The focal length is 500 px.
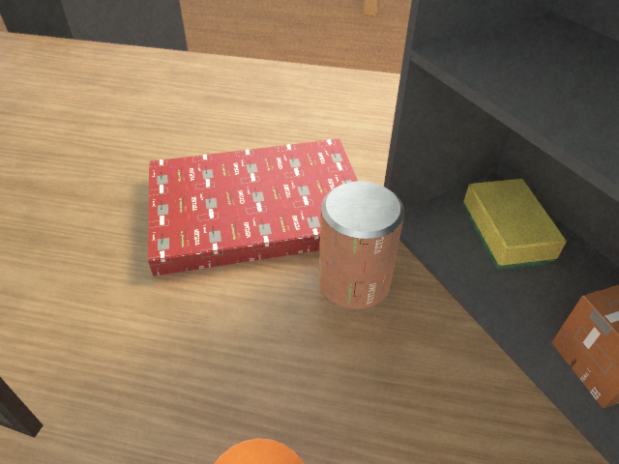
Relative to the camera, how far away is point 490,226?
0.524 metres

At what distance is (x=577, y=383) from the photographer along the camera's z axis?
43.3 centimetres

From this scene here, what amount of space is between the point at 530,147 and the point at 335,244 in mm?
291

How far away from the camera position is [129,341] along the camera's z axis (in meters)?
0.468

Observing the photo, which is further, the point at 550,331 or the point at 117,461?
the point at 550,331

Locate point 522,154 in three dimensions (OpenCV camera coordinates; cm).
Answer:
(25.2, -9.2, 58.8)

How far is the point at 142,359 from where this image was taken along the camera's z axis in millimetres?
456

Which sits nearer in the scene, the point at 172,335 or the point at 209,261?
the point at 172,335

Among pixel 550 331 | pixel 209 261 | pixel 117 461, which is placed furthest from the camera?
pixel 209 261

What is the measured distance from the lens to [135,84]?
799 millimetres

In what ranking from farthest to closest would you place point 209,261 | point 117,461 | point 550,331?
point 209,261 → point 550,331 → point 117,461

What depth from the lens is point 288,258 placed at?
1.780 feet

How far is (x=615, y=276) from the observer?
1.694ft

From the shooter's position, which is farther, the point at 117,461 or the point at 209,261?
the point at 209,261

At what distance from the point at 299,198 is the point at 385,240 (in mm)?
173

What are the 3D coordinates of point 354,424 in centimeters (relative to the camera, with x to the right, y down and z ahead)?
(3.7, 16.1, 41.5)

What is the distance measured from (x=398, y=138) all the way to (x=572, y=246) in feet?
0.759

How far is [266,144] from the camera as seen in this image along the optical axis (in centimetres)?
68.9

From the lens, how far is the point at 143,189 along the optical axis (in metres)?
0.620

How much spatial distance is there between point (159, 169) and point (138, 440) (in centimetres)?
32.3

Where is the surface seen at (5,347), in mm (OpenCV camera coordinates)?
(-283, 107, 463)

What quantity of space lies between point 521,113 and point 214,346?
0.327 m

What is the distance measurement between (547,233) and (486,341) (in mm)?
134
